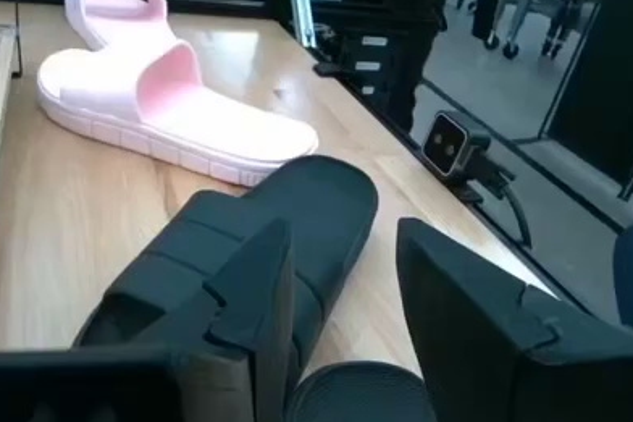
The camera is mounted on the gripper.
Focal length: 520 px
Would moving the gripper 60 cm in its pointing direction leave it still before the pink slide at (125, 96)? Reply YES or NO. NO
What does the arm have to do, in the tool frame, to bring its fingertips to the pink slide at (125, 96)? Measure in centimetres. left by 13.8 cm, then down by 4.3 cm, then forward by 27.8 cm
